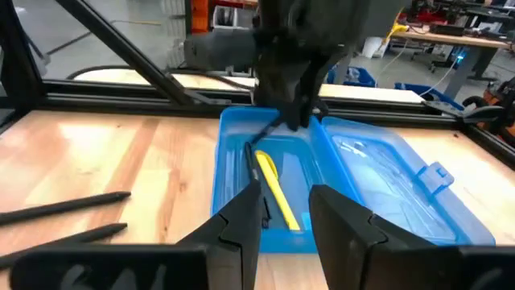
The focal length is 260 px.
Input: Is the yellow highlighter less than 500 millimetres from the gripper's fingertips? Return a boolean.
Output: true
